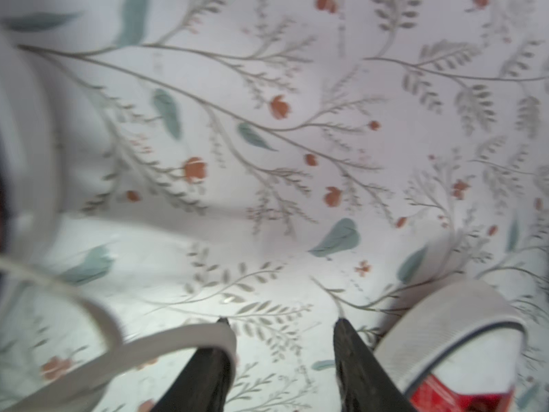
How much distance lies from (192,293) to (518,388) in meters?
0.30

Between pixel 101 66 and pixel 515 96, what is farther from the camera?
pixel 515 96

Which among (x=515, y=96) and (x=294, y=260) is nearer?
(x=294, y=260)

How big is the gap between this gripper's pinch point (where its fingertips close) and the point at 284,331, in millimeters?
49

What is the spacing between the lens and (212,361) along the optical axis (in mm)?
73

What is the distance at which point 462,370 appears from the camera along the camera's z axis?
0.400ft

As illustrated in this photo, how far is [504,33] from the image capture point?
14.8 cm

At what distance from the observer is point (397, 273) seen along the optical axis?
0.505ft

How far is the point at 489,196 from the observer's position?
0.540ft

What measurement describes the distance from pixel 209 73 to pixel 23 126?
0.261 feet

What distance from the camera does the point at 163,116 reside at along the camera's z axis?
11.0 centimetres

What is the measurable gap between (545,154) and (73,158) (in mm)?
311

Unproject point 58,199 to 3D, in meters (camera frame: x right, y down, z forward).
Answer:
(-0.096, -0.003, 0.106)

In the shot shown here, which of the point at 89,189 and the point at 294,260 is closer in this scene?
the point at 89,189

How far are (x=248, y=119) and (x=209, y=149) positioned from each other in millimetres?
24

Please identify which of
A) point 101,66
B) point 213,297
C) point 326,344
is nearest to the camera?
point 101,66

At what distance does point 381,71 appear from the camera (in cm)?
13.2

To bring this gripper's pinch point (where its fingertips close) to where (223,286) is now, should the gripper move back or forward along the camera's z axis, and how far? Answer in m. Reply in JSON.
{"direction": "forward", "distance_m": 0.032}

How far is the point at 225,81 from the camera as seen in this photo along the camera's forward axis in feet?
0.37

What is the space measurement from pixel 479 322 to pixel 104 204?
0.20 meters

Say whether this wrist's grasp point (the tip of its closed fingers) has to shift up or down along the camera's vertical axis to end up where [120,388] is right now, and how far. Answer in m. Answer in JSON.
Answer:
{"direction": "down", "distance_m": 0.038}

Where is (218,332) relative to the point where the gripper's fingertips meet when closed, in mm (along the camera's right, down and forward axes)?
(-25, -6, -11)

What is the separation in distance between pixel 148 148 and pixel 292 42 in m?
0.09

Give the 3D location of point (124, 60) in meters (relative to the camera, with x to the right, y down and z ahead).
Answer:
(-0.067, -0.060, 0.104)

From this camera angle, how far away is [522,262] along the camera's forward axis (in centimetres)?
18.3

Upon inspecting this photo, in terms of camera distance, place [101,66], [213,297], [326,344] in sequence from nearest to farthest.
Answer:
[101,66] < [213,297] < [326,344]

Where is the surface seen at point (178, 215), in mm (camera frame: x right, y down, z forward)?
(-48, 4, 118)
